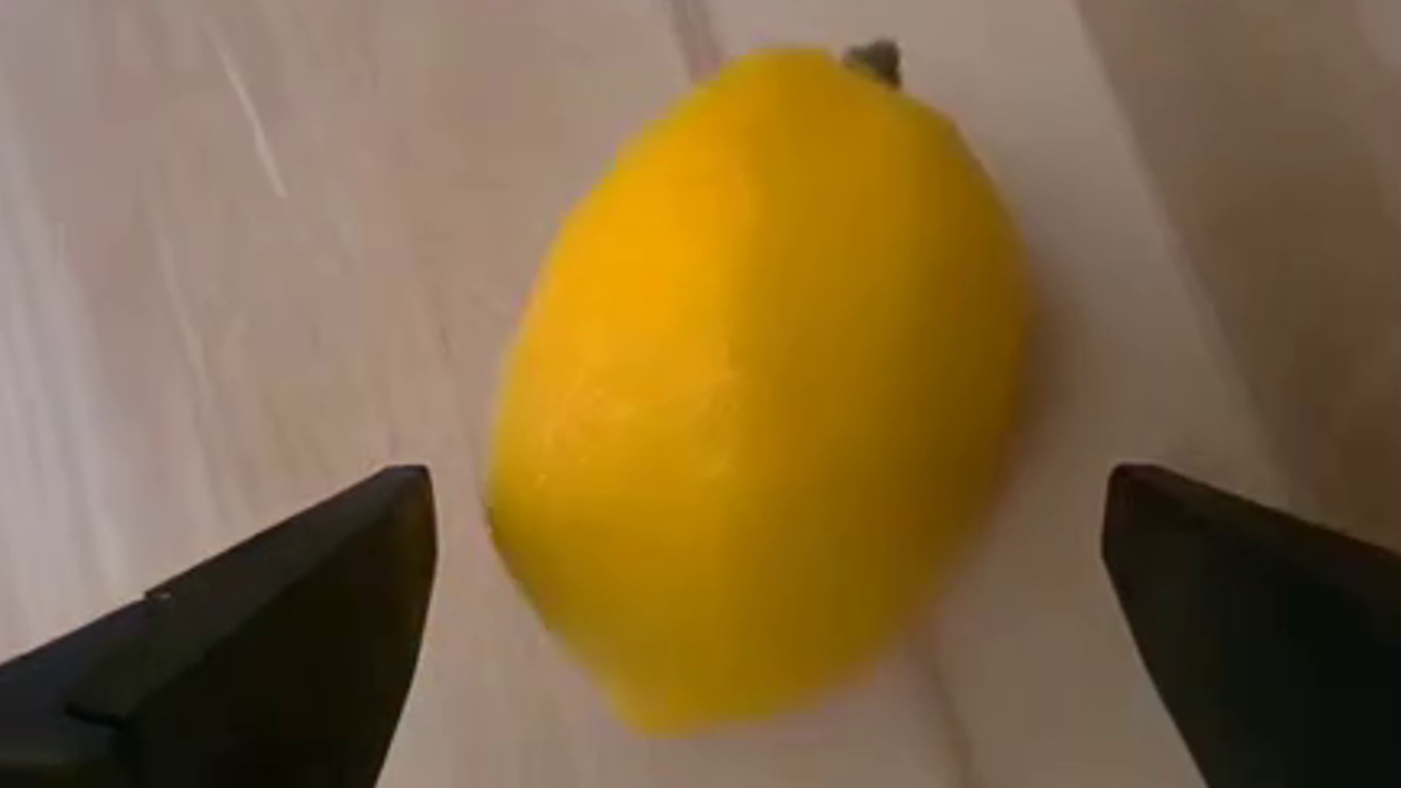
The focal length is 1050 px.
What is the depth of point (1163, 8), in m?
0.12
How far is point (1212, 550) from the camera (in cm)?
8.8
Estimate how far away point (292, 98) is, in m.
0.16
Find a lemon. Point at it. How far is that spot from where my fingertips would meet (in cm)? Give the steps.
Where the fingertips would meet: at (772, 532), depth ≈ 11.0 cm
Lemon: at (756, 392), depth ≈ 8.6 cm
Forward = object depth - fingertip depth = 8.6 - 11.0 = -2.4 cm
Right of the fingertips ≈ -0.3 cm
Down from the fingertips ≈ -1.6 cm
Straight-line distance = sqrt(forward^2 + right^2 + down^2) = sqrt((-2.4)^2 + (-0.3)^2 + (-1.6)^2) = 2.9 cm
